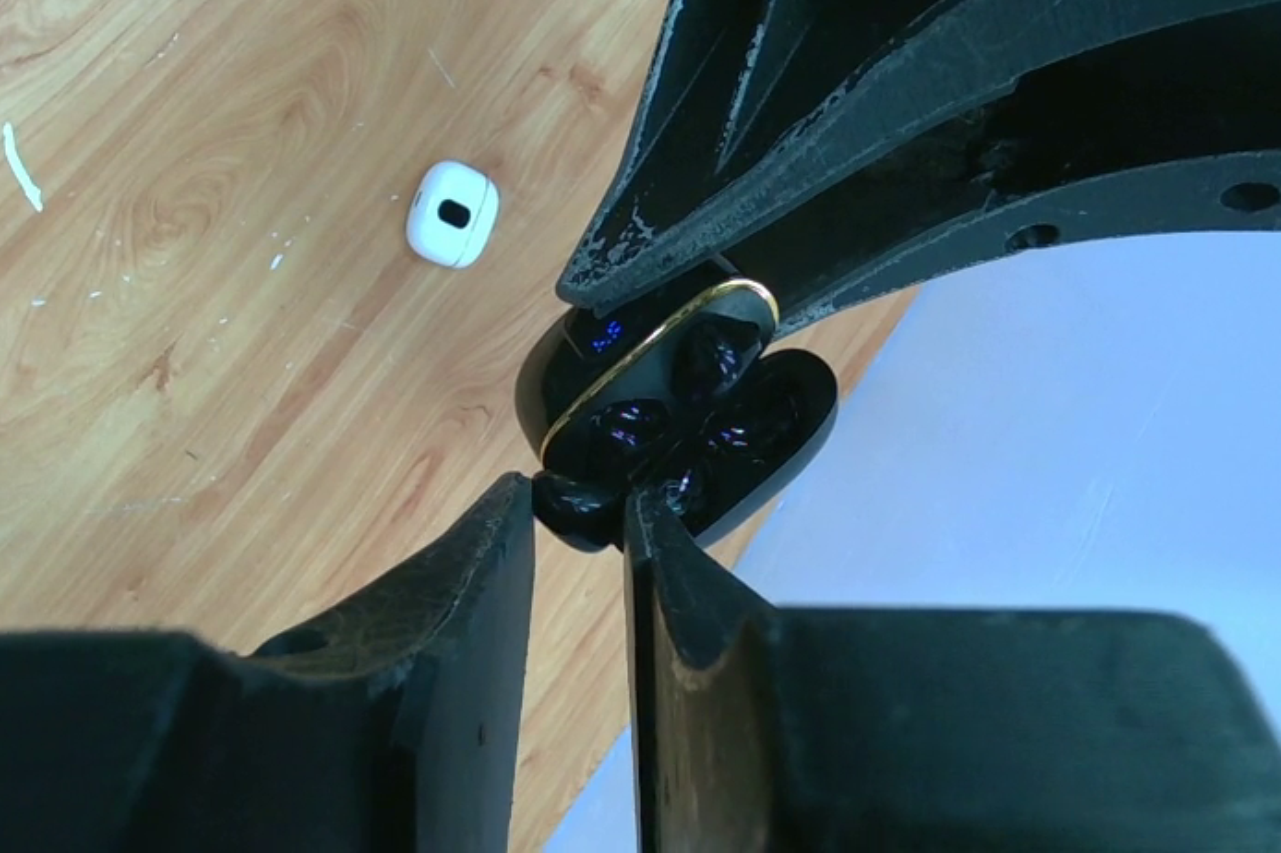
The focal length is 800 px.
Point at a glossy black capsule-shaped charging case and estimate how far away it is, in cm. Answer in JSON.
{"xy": [663, 408], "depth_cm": 14.8}
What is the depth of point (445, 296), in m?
0.458
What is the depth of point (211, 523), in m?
0.412
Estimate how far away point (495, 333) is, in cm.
48.8
